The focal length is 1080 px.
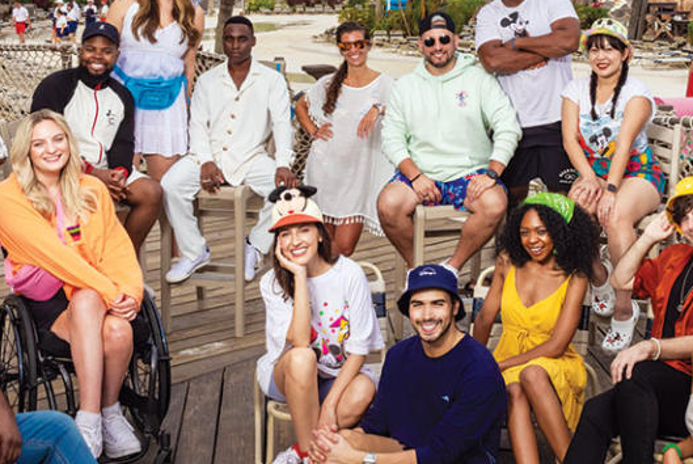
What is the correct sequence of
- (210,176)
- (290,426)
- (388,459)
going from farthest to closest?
(210,176) → (290,426) → (388,459)

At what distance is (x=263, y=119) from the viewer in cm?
535

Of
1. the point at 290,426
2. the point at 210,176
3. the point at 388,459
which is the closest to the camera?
the point at 388,459

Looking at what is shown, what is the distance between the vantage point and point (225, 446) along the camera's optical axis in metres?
3.97

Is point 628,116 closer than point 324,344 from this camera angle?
No

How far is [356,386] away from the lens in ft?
11.3

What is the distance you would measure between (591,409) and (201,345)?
2.38m

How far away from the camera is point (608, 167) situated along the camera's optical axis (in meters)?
4.71

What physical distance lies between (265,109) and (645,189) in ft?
6.16

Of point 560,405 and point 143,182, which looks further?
point 143,182

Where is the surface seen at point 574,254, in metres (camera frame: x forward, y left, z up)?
(3.71, -0.79, -0.08)

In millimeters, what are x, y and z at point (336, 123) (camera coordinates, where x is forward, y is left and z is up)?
(5298, 51, 529)

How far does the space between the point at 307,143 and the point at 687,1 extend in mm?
55860

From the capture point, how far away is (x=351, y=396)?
342 cm

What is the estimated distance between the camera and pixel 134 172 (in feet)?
16.3

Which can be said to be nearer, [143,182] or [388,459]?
[388,459]

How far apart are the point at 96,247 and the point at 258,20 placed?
52509mm

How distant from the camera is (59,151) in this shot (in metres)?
3.85

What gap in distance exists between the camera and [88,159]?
485cm

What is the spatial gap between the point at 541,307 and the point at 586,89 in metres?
1.41

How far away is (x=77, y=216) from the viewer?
3841mm

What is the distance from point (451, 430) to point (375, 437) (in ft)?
0.84

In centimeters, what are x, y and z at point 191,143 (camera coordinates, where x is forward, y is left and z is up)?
(532, 76, 43)
